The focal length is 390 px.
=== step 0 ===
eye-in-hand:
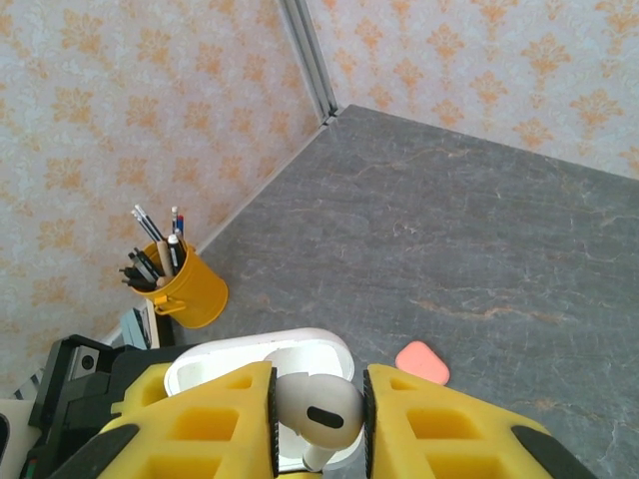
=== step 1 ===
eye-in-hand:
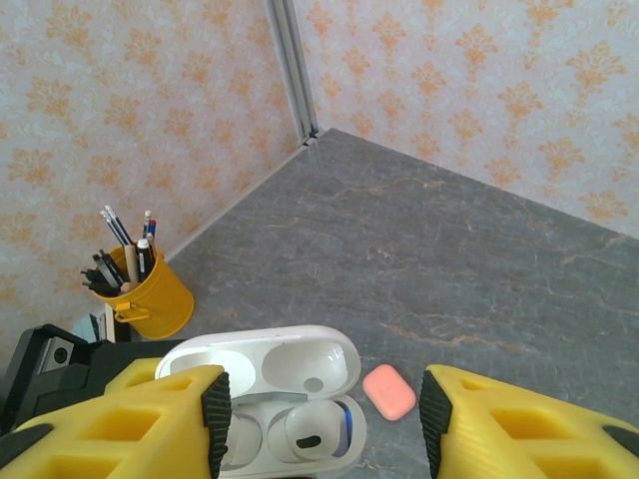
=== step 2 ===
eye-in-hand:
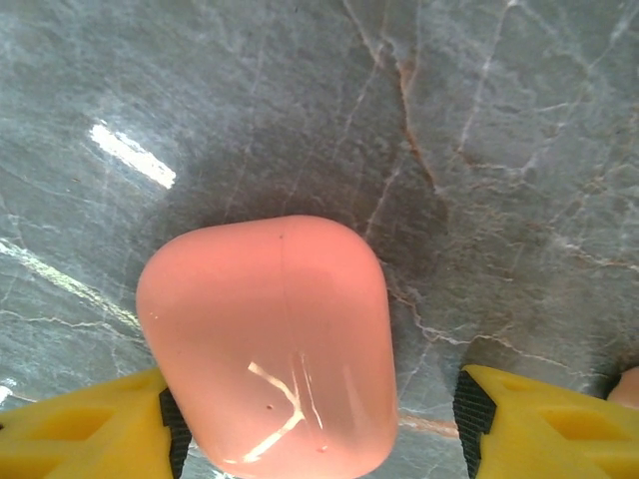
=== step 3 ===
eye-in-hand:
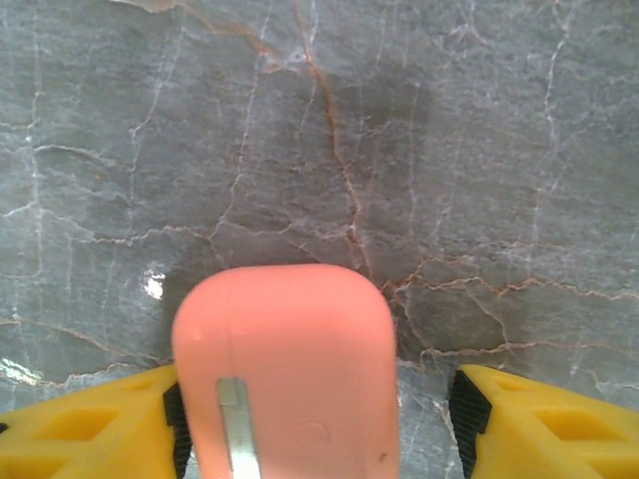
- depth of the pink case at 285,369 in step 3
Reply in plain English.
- Roughly 0.072m.
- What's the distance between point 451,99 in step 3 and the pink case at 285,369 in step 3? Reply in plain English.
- Straight line: 0.061m.
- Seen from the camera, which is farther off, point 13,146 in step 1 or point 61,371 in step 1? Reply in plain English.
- The more distant is point 13,146 in step 1.
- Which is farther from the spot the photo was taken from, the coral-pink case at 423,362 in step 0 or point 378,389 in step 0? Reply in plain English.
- The coral-pink case at 423,362 in step 0 is further away.
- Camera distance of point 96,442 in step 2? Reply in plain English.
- Somewhere near 0.060m.
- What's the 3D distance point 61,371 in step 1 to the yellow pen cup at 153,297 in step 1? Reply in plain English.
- 0.405m or so.
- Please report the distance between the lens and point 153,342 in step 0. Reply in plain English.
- That's 0.553m.
